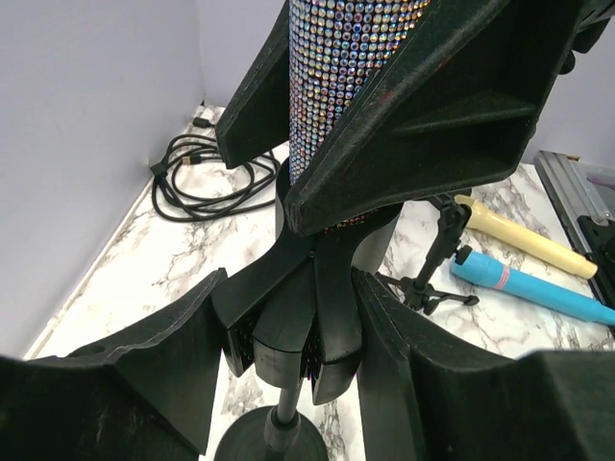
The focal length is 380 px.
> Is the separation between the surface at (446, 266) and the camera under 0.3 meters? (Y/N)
N.
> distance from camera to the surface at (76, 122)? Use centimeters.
Roughly 42.8 centimeters.
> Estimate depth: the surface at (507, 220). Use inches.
Roughly 23.7 inches.
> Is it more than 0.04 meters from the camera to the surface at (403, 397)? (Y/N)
Y.
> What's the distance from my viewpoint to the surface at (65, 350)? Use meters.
Roughly 0.413 meters.
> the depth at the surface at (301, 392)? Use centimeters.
Roughly 41.0 centimeters.
